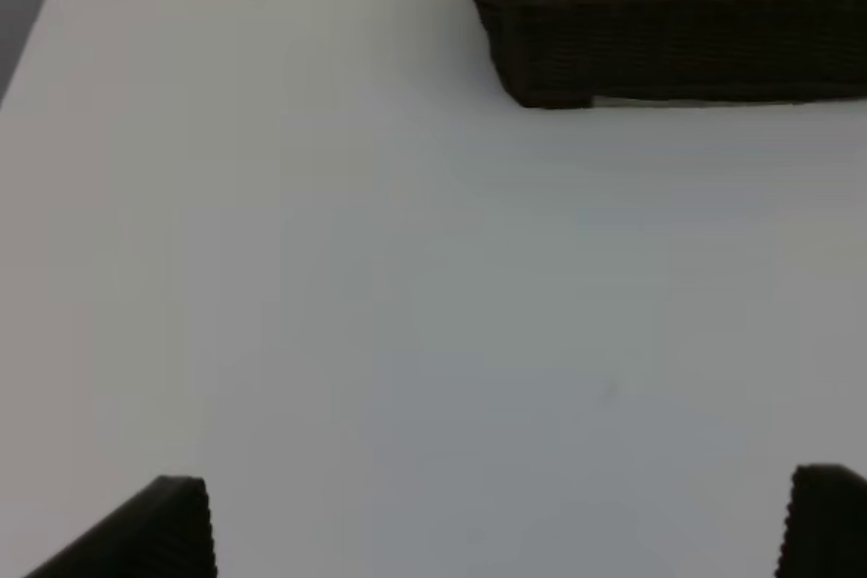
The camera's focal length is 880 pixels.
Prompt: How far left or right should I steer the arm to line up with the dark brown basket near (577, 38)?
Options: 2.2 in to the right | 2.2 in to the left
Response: 2.2 in to the right

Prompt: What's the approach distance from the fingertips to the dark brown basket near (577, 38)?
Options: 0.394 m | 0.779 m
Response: 0.394 m

